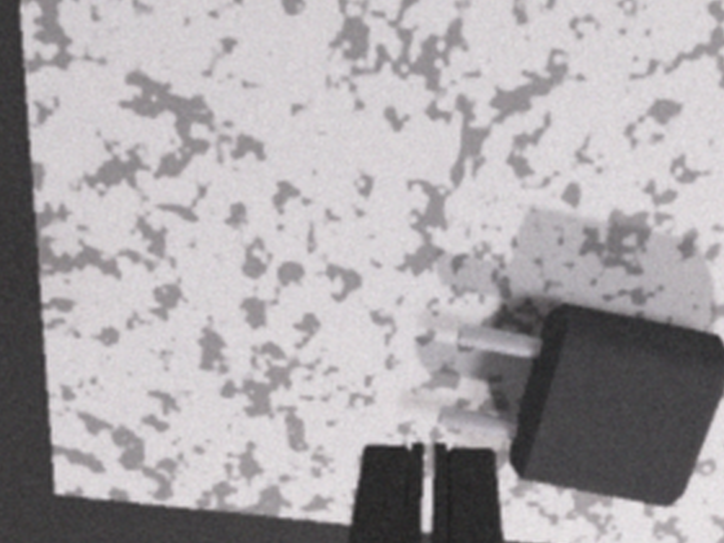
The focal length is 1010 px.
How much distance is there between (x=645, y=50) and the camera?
0.190m

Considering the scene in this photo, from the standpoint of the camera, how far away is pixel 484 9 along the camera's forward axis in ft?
0.622

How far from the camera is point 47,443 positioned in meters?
0.227

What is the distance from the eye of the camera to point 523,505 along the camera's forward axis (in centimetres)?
22.3

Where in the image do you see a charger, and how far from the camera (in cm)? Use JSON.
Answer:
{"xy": [606, 402], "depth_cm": 19.7}

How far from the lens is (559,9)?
18.9cm

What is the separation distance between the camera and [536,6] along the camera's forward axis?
0.619 ft

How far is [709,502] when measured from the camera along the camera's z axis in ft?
0.720

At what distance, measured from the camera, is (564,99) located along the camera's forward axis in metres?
0.194
